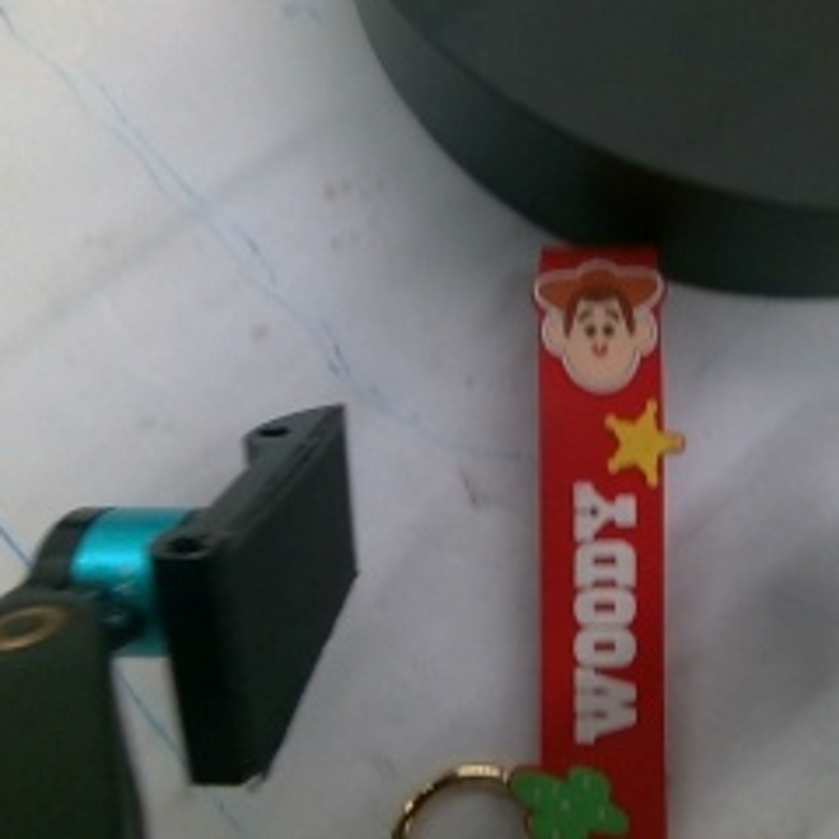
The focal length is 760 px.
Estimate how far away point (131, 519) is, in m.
0.08
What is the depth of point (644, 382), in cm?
10.0
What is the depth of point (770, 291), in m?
0.12
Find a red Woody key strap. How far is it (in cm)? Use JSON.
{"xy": [603, 526], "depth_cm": 9.9}
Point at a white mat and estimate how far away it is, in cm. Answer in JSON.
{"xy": [54, 211], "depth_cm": 12.4}
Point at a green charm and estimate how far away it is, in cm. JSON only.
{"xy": [571, 802], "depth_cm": 9.6}
